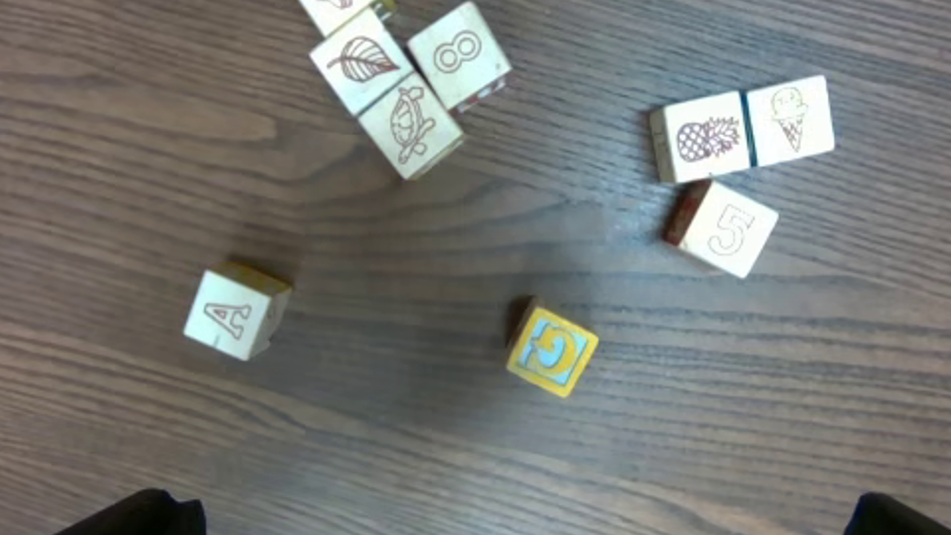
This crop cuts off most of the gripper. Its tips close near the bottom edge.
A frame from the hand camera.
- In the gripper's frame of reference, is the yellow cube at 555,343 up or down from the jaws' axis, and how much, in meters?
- It's 0.059 m down in the gripper's frame.
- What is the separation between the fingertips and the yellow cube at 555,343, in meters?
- 0.173 m from the fingertips.
